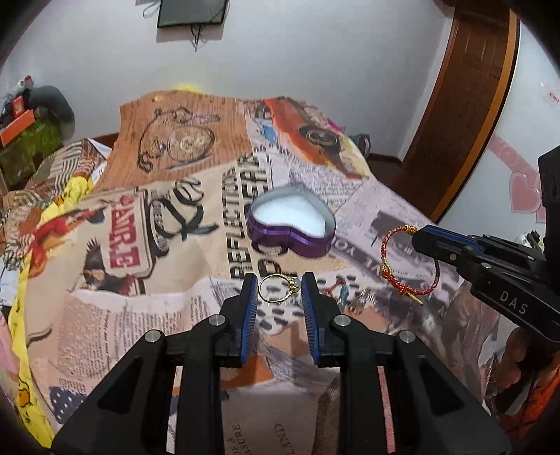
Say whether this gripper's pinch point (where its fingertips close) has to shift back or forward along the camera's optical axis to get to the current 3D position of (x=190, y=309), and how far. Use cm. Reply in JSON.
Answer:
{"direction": "forward", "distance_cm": 2.7}

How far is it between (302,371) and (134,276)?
0.189 meters

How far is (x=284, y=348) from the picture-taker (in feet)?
0.489

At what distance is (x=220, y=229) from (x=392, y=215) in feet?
0.875

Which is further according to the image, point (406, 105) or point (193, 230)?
point (406, 105)

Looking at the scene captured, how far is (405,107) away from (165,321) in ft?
7.449

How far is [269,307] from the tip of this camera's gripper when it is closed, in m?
0.063

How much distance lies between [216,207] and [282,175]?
0.417ft

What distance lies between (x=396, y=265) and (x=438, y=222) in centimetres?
118.3

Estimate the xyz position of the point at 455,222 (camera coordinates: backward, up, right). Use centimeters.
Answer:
(-95.1, 2.0, 101.9)

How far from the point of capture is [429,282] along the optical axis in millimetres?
209

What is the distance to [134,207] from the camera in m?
0.241

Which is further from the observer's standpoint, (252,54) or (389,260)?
(252,54)

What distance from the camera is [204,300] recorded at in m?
0.166

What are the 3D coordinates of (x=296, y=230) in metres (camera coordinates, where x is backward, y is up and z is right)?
(-0.225, -0.006, 0.017)

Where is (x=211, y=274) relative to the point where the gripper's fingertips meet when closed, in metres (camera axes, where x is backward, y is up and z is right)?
(-0.058, -0.011, -0.063)

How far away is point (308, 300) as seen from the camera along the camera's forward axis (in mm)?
95

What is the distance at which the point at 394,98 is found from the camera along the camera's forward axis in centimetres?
148.2

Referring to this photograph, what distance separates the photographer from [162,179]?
420 millimetres

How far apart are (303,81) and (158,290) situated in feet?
5.090

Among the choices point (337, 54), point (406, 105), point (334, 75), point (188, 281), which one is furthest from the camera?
point (406, 105)

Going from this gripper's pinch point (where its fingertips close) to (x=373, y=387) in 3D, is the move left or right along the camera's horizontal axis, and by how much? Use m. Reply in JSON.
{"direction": "right", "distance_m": 0.027}

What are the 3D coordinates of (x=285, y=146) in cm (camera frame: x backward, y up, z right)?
(-59.4, 22.9, 1.5)

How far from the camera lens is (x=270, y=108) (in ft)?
2.392

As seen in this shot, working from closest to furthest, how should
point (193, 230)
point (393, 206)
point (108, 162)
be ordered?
1. point (193, 230)
2. point (393, 206)
3. point (108, 162)

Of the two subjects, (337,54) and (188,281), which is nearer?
(188,281)

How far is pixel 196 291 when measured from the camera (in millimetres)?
172
